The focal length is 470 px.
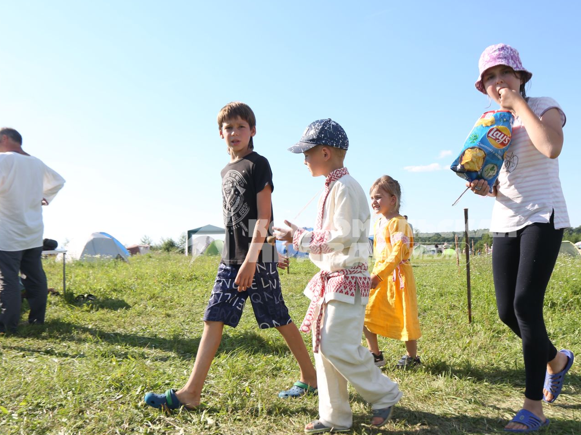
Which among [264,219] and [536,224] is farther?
[264,219]

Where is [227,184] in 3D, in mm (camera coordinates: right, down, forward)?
(-388, -205, 3061)

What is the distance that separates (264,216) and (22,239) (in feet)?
11.1

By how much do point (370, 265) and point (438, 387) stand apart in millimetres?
2587

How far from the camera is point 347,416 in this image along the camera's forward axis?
2.42 meters

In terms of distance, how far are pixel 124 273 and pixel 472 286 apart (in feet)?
23.2

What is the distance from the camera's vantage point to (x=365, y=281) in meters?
2.41

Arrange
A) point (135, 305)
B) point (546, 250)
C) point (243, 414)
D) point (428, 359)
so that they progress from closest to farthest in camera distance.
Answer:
point (546, 250) → point (243, 414) → point (428, 359) → point (135, 305)

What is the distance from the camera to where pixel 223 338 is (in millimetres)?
4563

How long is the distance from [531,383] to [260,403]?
1529mm

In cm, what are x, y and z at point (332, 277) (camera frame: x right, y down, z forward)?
(22, 31, 242)

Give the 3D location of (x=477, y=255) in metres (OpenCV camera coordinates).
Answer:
(3.65, 0.75, 8.92)

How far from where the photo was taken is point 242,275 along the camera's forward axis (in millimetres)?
2787

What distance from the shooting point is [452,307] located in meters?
5.78

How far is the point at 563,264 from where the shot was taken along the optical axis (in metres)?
7.25

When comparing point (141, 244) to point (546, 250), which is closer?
point (546, 250)

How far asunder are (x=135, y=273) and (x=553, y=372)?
8989mm

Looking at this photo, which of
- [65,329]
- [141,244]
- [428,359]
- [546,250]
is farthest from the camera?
[141,244]

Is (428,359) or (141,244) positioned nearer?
(428,359)

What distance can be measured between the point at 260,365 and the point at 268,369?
3.7 inches

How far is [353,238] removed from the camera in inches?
93.4

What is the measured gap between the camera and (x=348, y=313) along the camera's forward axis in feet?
7.69

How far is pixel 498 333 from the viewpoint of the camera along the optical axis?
4347 millimetres
